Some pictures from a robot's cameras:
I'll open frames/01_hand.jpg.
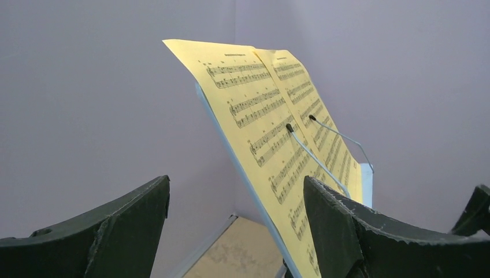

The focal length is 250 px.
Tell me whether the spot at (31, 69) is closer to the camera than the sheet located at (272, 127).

nope

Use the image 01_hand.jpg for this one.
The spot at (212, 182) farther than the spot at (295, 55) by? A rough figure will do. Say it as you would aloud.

fifteen centimetres

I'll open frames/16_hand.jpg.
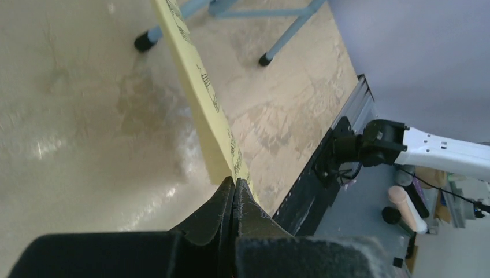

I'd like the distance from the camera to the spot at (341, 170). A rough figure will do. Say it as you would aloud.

fifty-nine centimetres

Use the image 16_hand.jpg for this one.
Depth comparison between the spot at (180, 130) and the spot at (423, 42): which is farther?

the spot at (423, 42)

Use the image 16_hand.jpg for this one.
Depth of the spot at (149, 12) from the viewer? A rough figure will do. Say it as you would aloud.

thirty-three centimetres

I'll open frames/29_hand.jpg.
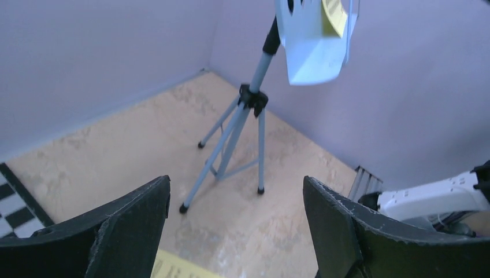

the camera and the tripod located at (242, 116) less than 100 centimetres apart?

yep

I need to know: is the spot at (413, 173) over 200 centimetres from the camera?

nope

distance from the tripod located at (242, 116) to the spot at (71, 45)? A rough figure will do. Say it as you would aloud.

forty-three centimetres

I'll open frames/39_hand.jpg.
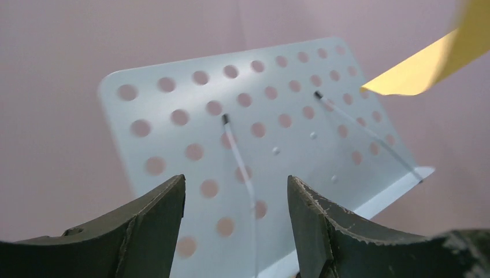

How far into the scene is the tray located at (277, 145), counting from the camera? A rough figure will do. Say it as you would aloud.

thirty-two centimetres

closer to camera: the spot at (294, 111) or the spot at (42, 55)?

the spot at (294, 111)

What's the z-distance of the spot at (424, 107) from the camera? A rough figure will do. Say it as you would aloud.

fifty-nine centimetres

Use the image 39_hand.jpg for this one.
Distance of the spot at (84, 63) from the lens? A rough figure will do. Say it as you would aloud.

fifty centimetres

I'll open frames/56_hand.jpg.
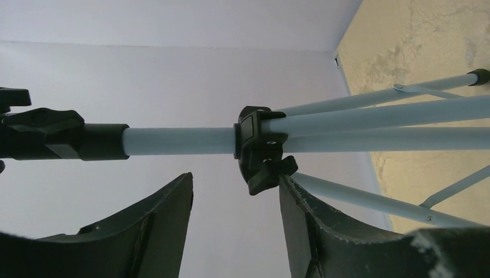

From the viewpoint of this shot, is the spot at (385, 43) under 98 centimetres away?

yep

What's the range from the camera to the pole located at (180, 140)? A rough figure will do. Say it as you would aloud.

seventeen centimetres

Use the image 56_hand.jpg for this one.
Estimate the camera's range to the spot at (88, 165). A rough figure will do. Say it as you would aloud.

fifty-one centimetres

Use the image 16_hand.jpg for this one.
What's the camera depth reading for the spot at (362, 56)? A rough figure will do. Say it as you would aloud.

seventy-two centimetres

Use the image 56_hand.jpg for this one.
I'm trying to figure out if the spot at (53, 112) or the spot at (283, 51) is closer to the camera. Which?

the spot at (53, 112)

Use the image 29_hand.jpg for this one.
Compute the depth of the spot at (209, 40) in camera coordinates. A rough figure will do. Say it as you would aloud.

ninety-eight centimetres

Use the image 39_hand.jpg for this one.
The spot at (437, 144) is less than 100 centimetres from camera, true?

yep

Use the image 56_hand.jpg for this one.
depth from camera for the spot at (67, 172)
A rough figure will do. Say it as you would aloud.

fifty centimetres

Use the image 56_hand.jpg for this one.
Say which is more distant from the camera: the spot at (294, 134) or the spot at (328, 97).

the spot at (328, 97)

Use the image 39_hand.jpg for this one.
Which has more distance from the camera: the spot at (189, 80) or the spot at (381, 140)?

the spot at (381, 140)

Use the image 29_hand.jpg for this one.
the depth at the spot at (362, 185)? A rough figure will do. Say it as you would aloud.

eighty-six centimetres

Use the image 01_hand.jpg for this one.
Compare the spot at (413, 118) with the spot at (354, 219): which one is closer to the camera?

the spot at (354, 219)

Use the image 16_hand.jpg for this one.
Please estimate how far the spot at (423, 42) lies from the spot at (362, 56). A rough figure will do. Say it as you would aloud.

fifteen centimetres

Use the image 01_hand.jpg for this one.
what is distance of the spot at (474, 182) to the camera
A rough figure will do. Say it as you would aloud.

sixty-four centimetres

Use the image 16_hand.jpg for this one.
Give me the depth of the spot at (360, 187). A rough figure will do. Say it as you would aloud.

sixty-seven centimetres

